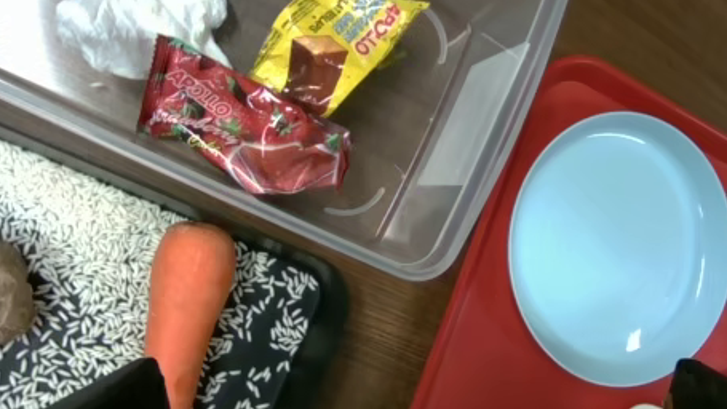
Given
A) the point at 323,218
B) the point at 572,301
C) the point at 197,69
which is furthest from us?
the point at 572,301

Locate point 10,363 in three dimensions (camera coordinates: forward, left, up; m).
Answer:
(0.273, 0.172, -0.078)

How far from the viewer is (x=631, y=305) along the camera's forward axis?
1.147ft

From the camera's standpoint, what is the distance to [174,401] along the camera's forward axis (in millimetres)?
265

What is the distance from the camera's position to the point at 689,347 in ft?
1.14

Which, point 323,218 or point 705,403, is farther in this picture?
point 323,218

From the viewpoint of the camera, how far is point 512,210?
334 mm

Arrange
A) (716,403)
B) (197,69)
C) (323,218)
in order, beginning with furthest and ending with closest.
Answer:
(323,218) > (197,69) > (716,403)

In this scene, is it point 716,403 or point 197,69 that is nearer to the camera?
point 716,403

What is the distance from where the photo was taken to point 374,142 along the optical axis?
12.56 inches

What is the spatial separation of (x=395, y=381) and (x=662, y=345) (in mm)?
196

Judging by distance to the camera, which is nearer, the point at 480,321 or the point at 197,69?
the point at 197,69

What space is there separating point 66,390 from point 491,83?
0.27 meters

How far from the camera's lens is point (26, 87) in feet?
0.91

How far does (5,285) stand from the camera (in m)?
0.26

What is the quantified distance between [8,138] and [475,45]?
0.26 meters

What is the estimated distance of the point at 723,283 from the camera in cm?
35.6

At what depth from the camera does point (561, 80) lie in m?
0.34

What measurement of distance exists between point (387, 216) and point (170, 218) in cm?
12.1

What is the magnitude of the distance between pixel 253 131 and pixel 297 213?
0.06m

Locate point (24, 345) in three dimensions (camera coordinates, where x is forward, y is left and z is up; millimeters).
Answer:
(275, 166, -70)

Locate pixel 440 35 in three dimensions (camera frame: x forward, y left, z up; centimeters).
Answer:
(33.0, -5.0, 10.9)

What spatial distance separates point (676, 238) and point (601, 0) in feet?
0.60
